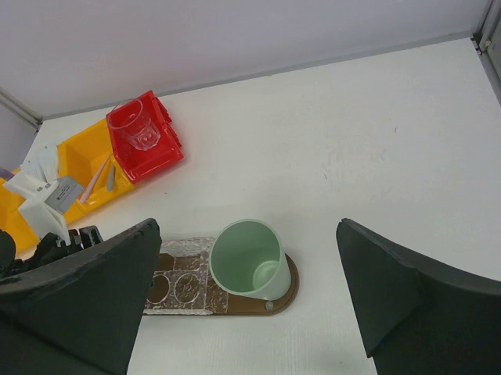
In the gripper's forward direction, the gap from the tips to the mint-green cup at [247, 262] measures 112 mm.
